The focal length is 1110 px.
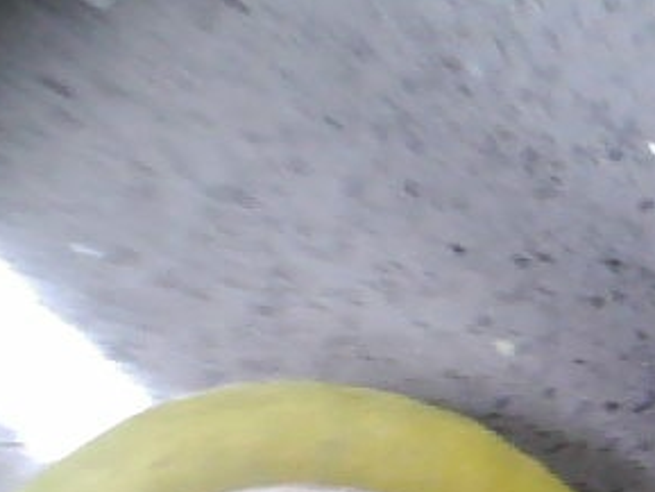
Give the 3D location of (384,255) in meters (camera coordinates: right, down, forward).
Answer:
(0.010, 0.002, 0.207)

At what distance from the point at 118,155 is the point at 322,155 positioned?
0.037 m

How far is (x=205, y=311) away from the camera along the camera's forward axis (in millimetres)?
209

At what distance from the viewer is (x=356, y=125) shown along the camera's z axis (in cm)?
21.1

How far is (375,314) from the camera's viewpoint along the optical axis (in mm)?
206

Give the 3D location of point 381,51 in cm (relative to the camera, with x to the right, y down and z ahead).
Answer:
(1.0, -3.6, 21.2)

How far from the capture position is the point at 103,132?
21.5 centimetres

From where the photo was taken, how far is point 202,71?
21.5 cm

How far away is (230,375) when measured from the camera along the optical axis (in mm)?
207

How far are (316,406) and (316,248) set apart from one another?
0.055 m

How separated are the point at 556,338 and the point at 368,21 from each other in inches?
2.71

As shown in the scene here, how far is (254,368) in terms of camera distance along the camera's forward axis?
0.207 meters

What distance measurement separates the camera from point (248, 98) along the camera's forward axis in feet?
0.700

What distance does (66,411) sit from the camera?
0.685 feet

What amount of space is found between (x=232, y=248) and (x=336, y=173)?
0.93 inches

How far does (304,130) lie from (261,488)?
0.078 metres

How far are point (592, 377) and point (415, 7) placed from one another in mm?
76

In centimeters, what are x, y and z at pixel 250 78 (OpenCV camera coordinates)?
(-1.4, -3.1, 21.4)
